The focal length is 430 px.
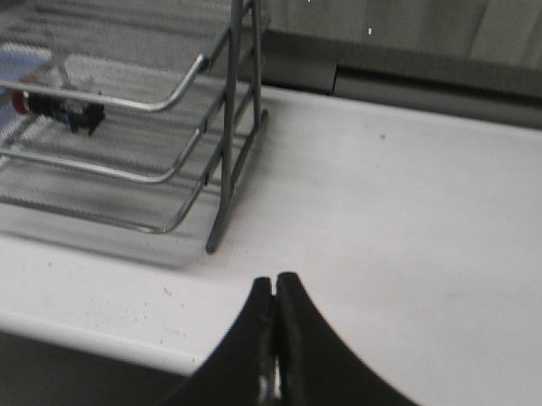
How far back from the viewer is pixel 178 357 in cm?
36.2

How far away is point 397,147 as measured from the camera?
2.009 ft

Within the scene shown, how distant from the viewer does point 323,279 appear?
0.431m

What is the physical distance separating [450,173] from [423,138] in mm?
81

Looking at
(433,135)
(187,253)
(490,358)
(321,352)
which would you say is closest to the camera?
(321,352)

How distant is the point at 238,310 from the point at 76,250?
0.572 ft

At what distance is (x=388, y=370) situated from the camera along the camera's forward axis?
366mm

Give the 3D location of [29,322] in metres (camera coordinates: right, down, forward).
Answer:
(-0.204, 0.101, 0.375)

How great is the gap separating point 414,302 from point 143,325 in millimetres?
249

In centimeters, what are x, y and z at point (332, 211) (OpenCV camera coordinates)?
(7.1, 1.0, 50.6)

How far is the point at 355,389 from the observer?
6.4cm

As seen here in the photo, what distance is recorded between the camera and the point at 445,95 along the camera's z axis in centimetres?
66.9

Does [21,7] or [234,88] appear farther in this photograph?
[21,7]

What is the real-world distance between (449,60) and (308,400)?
0.660 metres

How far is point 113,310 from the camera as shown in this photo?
1.272 ft

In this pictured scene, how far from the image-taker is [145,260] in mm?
433

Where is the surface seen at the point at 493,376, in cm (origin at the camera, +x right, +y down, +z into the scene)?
(18.4, 14.3, 36.8)

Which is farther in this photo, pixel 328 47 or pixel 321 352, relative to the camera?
pixel 328 47

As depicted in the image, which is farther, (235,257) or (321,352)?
(235,257)

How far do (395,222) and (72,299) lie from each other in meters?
0.341

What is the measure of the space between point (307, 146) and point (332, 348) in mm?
534

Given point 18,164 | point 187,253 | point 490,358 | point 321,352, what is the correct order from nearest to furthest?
point 321,352, point 490,358, point 187,253, point 18,164

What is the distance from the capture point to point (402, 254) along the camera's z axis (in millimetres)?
463
